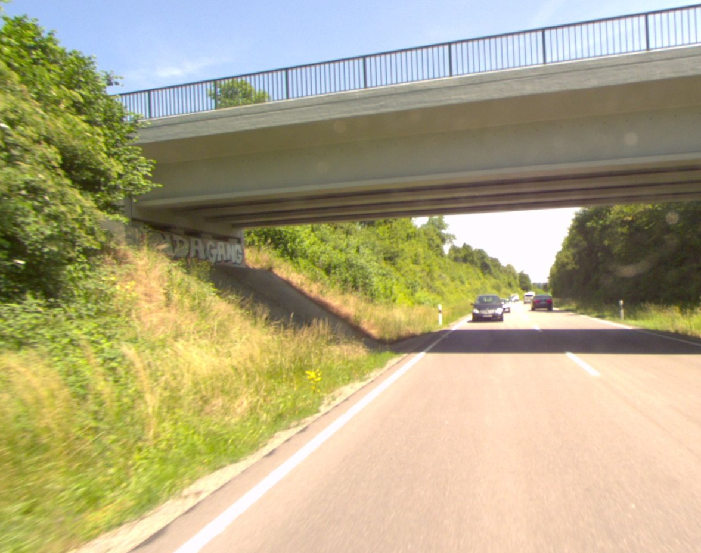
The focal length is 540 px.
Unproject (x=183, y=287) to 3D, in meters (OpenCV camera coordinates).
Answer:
(-4.12, 0.32, 16.10)

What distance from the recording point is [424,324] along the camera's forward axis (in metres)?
26.3

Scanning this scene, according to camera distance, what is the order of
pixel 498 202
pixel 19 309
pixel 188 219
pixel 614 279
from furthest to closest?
pixel 614 279 → pixel 188 219 → pixel 498 202 → pixel 19 309

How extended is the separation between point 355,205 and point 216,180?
4451 millimetres

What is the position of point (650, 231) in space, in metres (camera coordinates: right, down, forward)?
(19.56, -3.01, 32.01)

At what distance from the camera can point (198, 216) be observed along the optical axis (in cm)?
2271

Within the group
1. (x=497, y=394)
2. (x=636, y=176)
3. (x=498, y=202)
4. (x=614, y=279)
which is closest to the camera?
(x=497, y=394)

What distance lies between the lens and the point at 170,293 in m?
16.0

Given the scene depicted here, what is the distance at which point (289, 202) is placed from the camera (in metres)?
20.9

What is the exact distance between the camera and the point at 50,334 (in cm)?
1045

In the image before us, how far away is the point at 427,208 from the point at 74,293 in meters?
11.7

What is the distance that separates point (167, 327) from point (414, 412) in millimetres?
8131

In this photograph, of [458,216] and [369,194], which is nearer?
[369,194]

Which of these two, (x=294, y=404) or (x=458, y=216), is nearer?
(x=294, y=404)

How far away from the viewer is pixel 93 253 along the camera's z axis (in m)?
14.1

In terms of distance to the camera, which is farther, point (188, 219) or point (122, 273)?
point (188, 219)

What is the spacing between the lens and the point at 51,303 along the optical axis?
12.0 m

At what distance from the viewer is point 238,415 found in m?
7.81

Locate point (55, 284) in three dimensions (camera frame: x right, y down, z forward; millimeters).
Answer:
(-5185, 186, 11842)

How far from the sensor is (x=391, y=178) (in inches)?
644

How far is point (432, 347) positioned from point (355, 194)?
5.31m

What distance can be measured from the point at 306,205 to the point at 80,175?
746 centimetres

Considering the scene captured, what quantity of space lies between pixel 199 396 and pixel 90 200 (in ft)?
23.9
